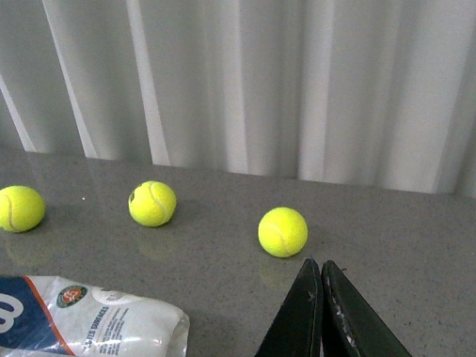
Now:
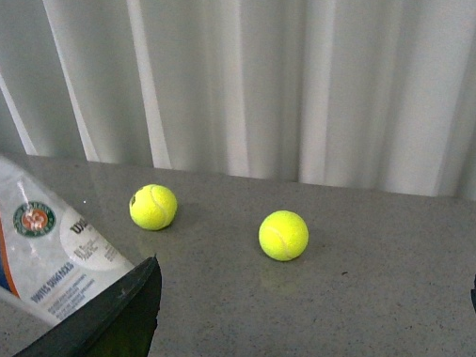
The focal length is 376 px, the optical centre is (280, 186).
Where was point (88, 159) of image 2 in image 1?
[87, 156]
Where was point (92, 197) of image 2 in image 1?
[91, 194]
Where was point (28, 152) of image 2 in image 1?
[27, 149]
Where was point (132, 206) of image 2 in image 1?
[131, 203]
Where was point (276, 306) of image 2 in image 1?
[275, 303]
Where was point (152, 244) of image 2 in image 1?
[151, 241]
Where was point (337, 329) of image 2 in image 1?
hidden
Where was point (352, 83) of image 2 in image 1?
[351, 80]
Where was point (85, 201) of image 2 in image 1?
[84, 198]
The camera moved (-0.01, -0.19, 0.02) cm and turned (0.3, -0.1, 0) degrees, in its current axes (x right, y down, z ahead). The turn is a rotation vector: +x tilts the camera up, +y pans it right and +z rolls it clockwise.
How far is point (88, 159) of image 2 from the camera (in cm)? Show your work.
Match in image 1: (87, 156)
Lens distortion: small
Without the rotation = (87, 156) rotated by (-0.3, 0.1, 0) degrees = (88, 158)
Shift in y = 158 − 159 = -1 px, too small to triangulate
Estimated depth ≈ 74.8 cm
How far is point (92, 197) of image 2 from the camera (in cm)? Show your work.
Match in image 1: (91, 194)
Lens distortion: small
Without the rotation = (91, 194) rotated by (-0.3, 0.1, 0) degrees = (92, 196)
Shift in y = 196 − 197 = -1 px, too small to triangulate
Estimated depth ≈ 63.8 cm
